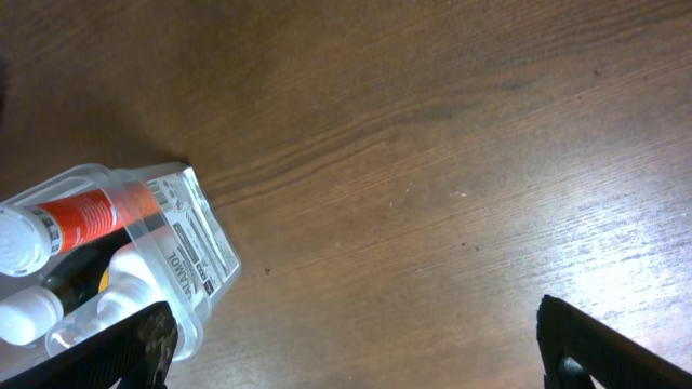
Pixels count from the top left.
lens-to-spot at pixel 554,306 distance	8.4 centimeters
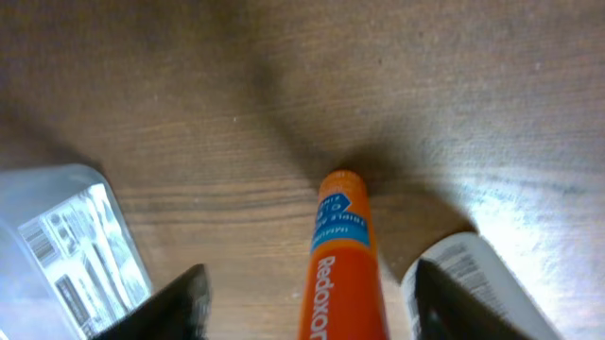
lens-to-spot at pixel 410,231 distance	18.9 centimeters
